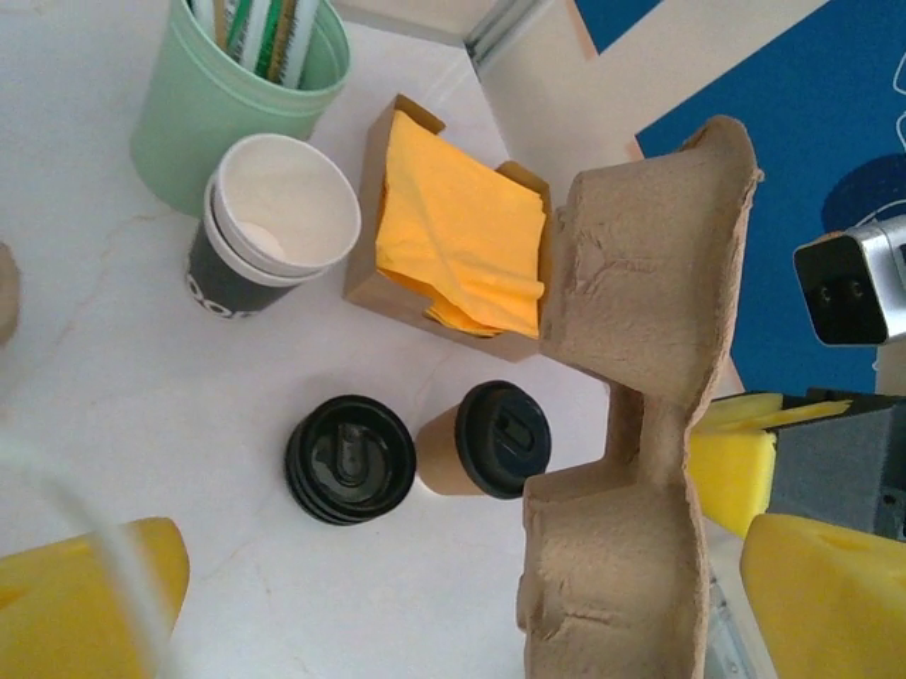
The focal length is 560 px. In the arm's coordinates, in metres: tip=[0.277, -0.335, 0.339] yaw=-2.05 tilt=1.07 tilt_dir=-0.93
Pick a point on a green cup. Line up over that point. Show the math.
Green cup: at (205, 102)
Spot straight below the gripper: (119, 596)
Gap right in the image ≈ -0.037 m (as if seen from straight overhead; perspective puts the point's pixel right of the landing spot)
Gap up in the image ≈ 0.262 m
Image right, in the arm's axes = (cos(yaw), sin(yaw)) = (cos(-2.05), sin(-2.05)) = (-0.461, -0.887)
Image up, in the arm's axes = (-sin(yaw), cos(yaw)) = (0.887, -0.461)
Move = gap right * image right + gap up * image up = -0.037 * (-0.461, -0.887) + 0.262 * (0.887, -0.461) = (0.249, -0.088) m
New position = tip + move = (0.277, -0.335) + (0.249, -0.088) = (0.526, -0.423) m
Distance to move = sqrt(0.249^2 + (-0.088)^2) = 0.264 m
Already lined up (within 0.02 m)? 0.264 >= 0.02, so no
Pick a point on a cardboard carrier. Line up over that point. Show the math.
Cardboard carrier: at (640, 272)
Spot straight below the gripper: (119, 596)
Gap right in the image ≈ 0.070 m
Gap up in the image ≈ 0.082 m
Image right, in the arm's axes = (cos(yaw), sin(yaw)) = (cos(-2.05), sin(-2.05)) = (-0.461, -0.887)
Image up, in the arm's axes = (-sin(yaw), cos(yaw)) = (0.887, -0.461)
Move = gap right * image right + gap up * image up = 0.070 * (-0.461, -0.887) + 0.082 * (0.887, -0.461) = (0.040, -0.100) m
New position = tip + move = (0.277, -0.335) + (0.040, -0.100) = (0.317, -0.435) m
Distance to move = sqrt(0.040^2 + (-0.100)^2) = 0.108 m
Already lined up (within 0.02 m)? 0.108 >= 0.02, so no
